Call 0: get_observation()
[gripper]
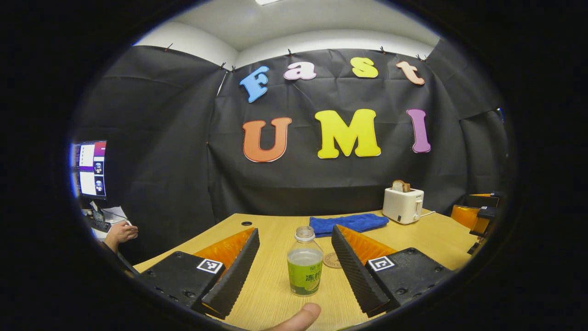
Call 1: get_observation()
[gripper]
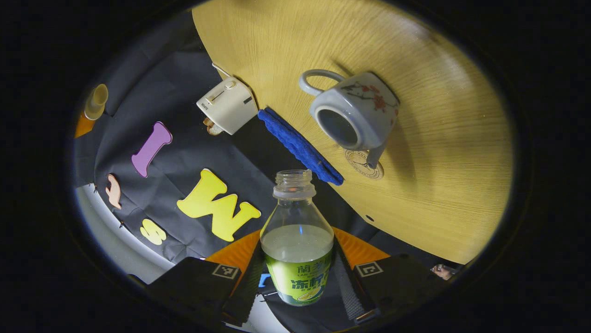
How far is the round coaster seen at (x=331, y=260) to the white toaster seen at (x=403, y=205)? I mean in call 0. about 39.3 centimetres
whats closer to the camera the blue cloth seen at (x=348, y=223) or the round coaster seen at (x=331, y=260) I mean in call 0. the round coaster
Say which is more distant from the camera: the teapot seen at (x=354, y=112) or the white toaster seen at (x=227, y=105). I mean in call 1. the white toaster
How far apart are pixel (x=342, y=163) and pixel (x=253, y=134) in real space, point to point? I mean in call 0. about 52.2 centimetres
